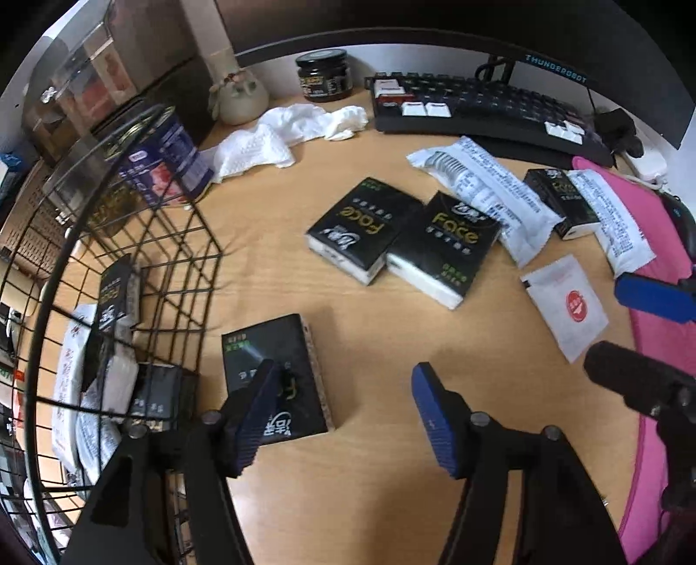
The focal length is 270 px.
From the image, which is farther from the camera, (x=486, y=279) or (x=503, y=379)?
(x=486, y=279)

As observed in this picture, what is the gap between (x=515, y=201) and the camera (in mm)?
140

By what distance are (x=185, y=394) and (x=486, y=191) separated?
0.220 m

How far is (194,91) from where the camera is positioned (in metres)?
0.223

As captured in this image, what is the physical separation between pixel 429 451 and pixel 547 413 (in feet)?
0.235

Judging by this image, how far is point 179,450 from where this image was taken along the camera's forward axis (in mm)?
60

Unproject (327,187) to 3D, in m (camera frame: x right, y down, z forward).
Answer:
(-0.013, -0.082, 0.190)

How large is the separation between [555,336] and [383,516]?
137mm

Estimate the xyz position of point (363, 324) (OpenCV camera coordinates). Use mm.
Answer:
(10, 15, 142)

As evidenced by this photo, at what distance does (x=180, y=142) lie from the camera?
16.4cm

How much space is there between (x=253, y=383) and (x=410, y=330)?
83mm

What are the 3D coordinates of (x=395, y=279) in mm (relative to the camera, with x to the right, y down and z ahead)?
(29, -9, 151)

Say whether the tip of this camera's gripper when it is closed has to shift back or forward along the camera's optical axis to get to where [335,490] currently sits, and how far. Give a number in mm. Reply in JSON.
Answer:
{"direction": "back", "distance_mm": 23}

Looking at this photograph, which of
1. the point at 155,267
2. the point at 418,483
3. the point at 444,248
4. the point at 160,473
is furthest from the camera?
the point at 155,267

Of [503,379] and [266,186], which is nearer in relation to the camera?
[503,379]

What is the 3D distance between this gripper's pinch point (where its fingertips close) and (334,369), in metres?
0.007

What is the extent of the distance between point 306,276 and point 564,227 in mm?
183

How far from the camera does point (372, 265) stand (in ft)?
0.446

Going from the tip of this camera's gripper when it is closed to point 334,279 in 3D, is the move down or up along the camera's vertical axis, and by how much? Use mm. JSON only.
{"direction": "up", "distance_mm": 44}

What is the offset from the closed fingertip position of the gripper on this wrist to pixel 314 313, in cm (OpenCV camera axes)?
(-1.6, -2.5, 1.8)

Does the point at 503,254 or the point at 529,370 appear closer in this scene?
the point at 529,370

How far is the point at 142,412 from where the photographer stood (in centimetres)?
10.9

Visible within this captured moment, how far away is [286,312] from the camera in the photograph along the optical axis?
151 mm

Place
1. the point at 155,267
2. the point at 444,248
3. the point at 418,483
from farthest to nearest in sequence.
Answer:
the point at 155,267, the point at 444,248, the point at 418,483

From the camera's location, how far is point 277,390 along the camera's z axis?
110 millimetres

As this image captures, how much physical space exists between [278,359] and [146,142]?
0.190m

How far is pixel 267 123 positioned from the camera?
0.219 meters
